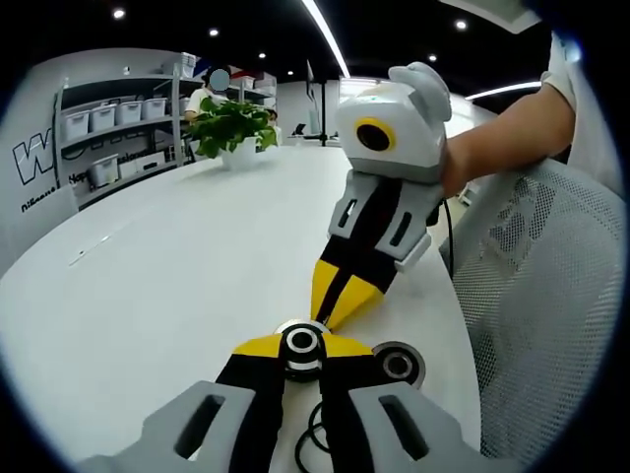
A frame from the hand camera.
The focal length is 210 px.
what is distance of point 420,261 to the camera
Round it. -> It's roughly 9 in from the lens.
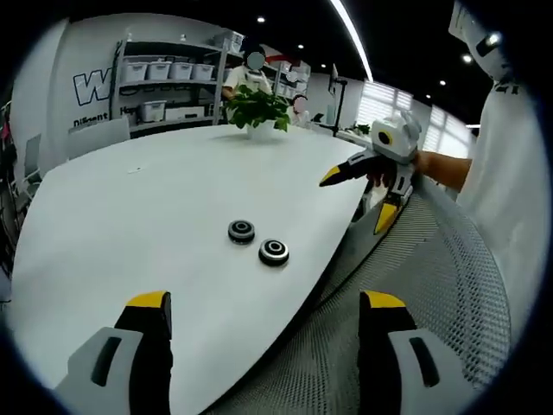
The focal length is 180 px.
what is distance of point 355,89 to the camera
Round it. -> It's roughly 169 in from the lens.
